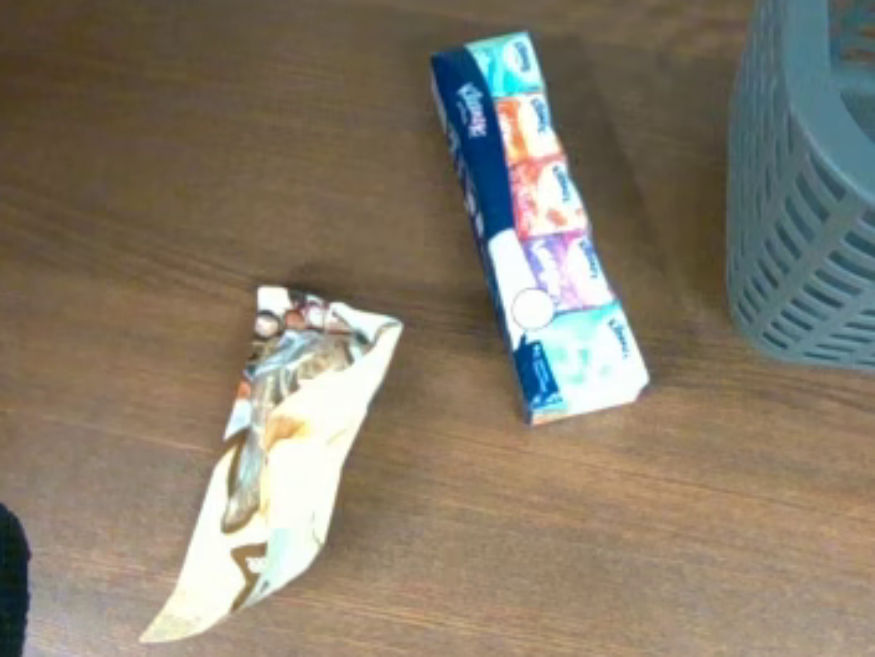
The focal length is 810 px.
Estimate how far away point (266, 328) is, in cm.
53.1
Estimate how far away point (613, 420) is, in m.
0.518
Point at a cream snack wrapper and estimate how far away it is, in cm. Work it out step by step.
Location: (323, 345)
Opposite edges: (226, 617), (332, 304)
Apparent span = sqrt((332 - 226)^2 + (617 - 304)^2) = 330 px
True span ≈ 18.2 cm
Distance from the camera = focal length * true span / apparent span = 810 * 18.2 / 330 = 44.7 cm
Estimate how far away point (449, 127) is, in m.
0.554
